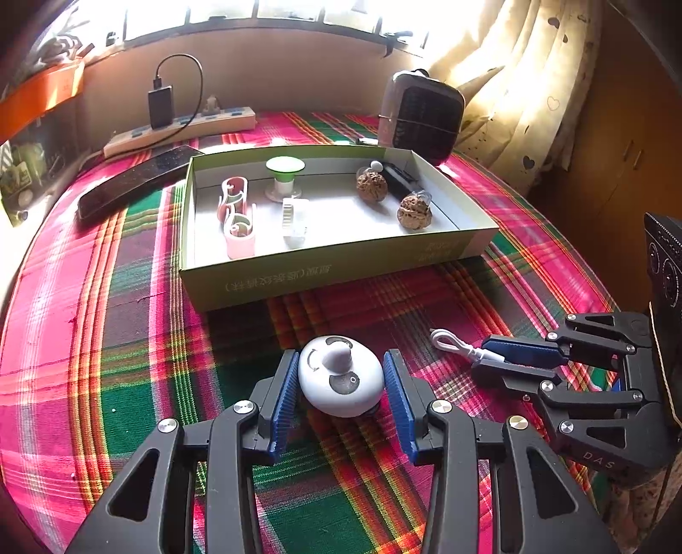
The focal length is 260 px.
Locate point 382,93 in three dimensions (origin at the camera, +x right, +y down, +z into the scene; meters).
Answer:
(0.100, -0.469, 0.493)

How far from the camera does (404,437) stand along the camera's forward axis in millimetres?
76

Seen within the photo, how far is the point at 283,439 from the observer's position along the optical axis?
0.077 meters

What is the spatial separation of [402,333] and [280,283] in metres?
0.078

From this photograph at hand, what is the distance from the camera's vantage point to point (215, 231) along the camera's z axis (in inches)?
6.98

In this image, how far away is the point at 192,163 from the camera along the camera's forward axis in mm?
180

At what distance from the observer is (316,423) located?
0.371 feet

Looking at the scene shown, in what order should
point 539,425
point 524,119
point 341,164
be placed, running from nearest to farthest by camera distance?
point 539,425, point 341,164, point 524,119

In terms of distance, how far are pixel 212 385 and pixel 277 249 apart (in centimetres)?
10.1

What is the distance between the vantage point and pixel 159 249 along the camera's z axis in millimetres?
161

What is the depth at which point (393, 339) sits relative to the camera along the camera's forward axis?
15.0 cm

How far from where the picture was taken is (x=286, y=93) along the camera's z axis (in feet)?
1.424

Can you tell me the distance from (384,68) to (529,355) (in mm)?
642

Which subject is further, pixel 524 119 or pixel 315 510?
pixel 524 119

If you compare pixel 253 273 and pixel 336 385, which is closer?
pixel 336 385

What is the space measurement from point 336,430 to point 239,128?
415 mm

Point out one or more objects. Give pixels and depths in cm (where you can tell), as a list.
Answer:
- plaid tablecloth [127,341]: 11.4 cm
- cream curtain [524,85]
- shallow green cardboard box [333,268]: 15.1 cm

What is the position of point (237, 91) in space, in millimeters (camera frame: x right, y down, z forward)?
(-210, -401, 389)
